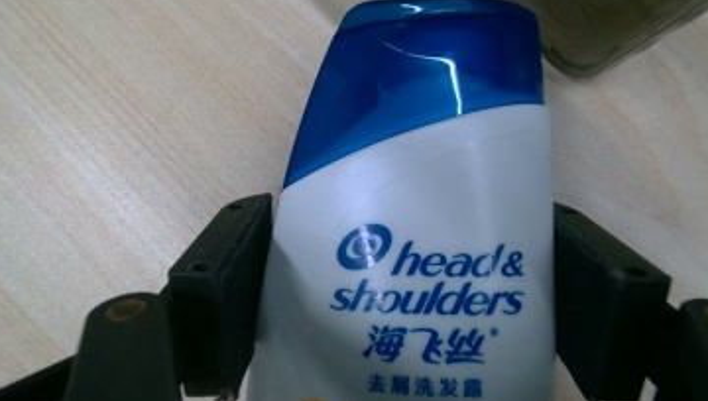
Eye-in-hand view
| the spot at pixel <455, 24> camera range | 66 millimetres |
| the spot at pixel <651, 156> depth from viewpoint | 109 millimetres |
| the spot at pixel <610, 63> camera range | 101 millimetres |
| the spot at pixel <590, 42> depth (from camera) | 96 millimetres |
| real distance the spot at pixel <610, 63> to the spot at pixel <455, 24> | 57 millimetres |
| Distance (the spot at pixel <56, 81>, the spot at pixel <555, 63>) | 131 millimetres |
